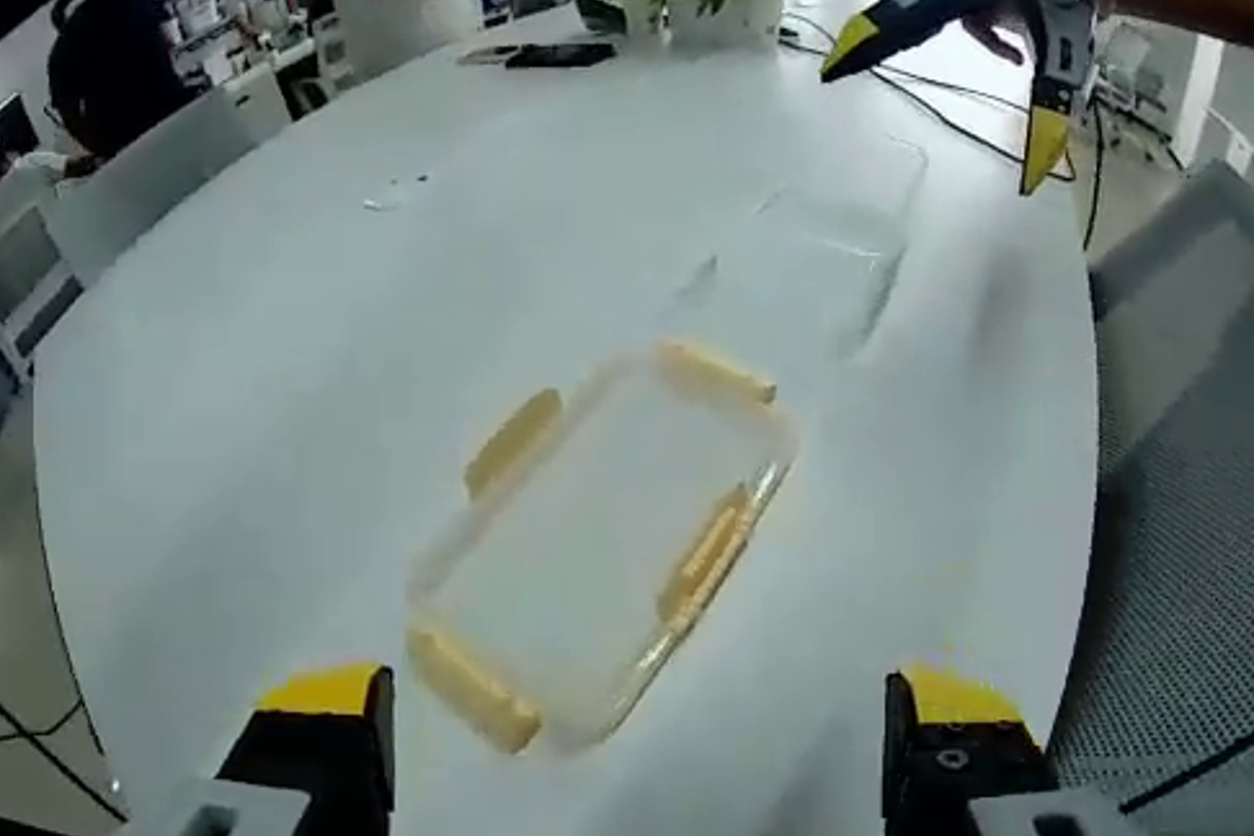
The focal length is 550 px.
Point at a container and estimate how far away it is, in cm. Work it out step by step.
Position in the image: (620, 496)
Edge pixels: (464, 472), (709, 606)
Apparent span = √((709 − 464)² + (606 − 472)²) = 279 px
Actual span ≈ 11.2 cm
Distance from the camera = focal length × actual span / apparent span = 550 × 11.2 / 279 = 22.1 cm
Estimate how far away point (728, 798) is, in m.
0.162
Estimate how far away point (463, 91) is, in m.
0.647
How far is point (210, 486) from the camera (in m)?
0.259
